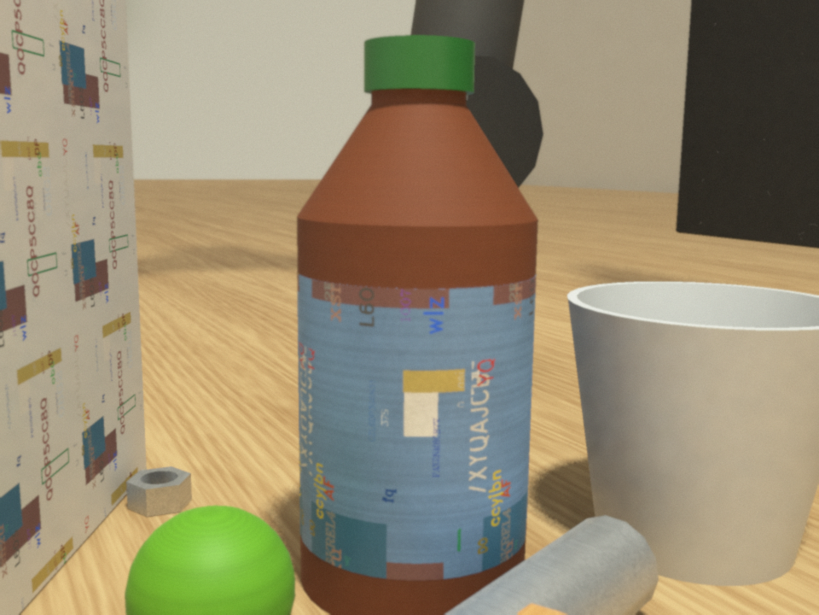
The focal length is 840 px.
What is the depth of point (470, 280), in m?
0.207
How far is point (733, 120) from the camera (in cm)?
46.3
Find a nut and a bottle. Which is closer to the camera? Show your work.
Nut: at (159, 491), depth ≈ 29.0 cm
Bottle: at (414, 348), depth ≈ 20.7 cm
Depths: 20.7 < 29.0
Closer to the camera: bottle
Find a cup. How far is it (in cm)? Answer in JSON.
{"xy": [702, 421], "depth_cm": 23.2}
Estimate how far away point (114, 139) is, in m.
0.290
